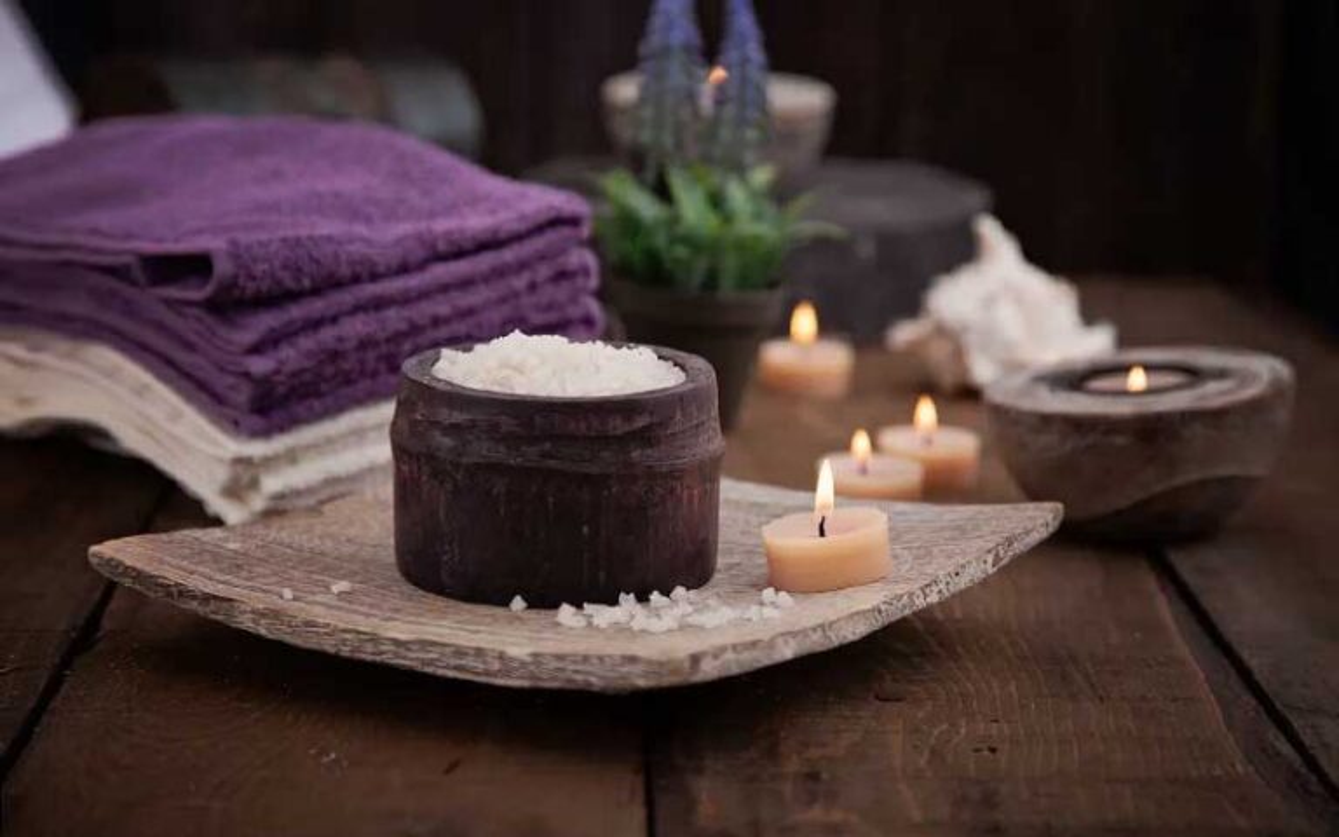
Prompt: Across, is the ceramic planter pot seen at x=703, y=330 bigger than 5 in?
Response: No.

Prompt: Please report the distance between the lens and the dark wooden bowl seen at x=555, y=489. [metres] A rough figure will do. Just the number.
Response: 0.98

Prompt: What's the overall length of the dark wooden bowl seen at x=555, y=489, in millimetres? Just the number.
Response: 101

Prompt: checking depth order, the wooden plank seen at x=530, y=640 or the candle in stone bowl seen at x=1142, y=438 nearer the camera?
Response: wooden plank

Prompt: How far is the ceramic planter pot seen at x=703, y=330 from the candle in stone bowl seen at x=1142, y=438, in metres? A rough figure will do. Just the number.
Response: 0.23

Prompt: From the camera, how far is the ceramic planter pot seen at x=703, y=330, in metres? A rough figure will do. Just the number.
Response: 1.29

